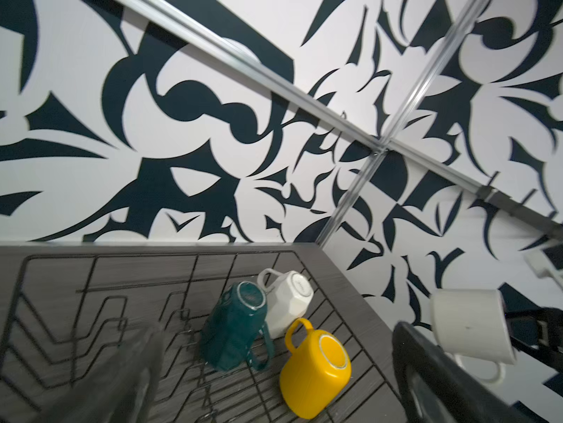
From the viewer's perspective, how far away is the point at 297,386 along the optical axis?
370 millimetres

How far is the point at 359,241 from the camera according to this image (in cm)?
90.8

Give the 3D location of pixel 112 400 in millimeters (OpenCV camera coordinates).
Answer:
(-46, 48, 65)

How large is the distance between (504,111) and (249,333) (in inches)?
32.64

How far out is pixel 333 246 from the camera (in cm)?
98.6

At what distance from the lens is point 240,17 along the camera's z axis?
40.5 cm

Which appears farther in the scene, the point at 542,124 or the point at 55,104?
the point at 542,124

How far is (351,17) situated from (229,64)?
1.056 feet

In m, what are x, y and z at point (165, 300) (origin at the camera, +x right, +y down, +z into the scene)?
(-0.216, 0.154, 0.440)

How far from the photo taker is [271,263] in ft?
2.295

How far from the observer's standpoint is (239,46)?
0.432m

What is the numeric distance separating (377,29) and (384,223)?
549mm

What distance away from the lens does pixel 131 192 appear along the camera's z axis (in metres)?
0.475

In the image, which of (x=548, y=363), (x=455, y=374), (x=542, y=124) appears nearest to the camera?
(x=455, y=374)

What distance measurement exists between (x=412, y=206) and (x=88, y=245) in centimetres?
88.2

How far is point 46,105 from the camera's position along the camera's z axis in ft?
1.099

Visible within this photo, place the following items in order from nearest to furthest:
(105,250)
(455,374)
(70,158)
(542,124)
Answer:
(455,374) → (70,158) → (105,250) → (542,124)

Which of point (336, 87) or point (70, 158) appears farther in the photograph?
point (336, 87)

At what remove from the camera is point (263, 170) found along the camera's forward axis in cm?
64.1

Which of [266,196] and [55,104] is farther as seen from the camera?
[266,196]

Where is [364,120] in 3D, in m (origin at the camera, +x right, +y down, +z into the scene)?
(0.263, -0.271, 0.745)

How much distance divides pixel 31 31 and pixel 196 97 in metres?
0.223

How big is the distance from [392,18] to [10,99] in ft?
2.541
